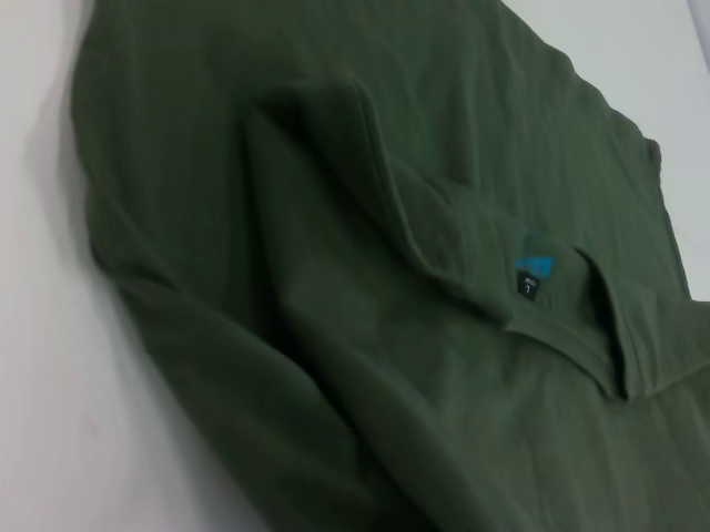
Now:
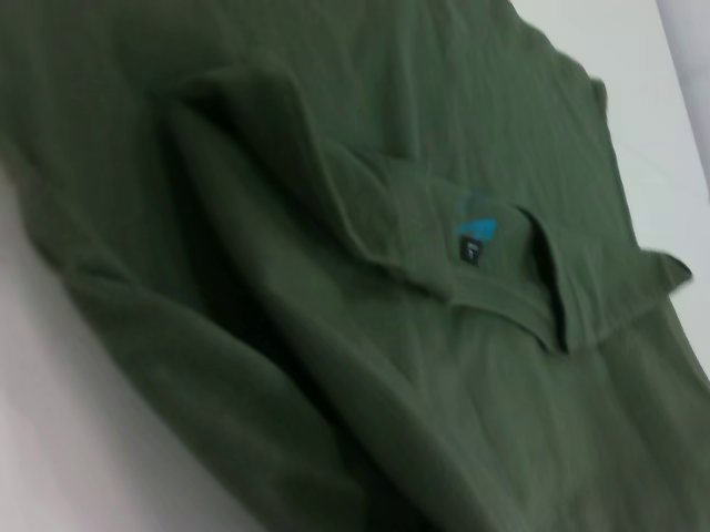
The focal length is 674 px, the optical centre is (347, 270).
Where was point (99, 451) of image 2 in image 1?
out of view
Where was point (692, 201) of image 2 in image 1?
out of view
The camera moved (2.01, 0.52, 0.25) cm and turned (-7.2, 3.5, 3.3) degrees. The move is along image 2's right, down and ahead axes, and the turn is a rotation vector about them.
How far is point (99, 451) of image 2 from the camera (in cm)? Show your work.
In image 1: out of view, so can't triangulate
Depth ≈ 19.0 cm
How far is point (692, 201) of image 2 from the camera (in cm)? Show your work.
In image 1: out of view, so can't triangulate
Depth ≈ 75.8 cm
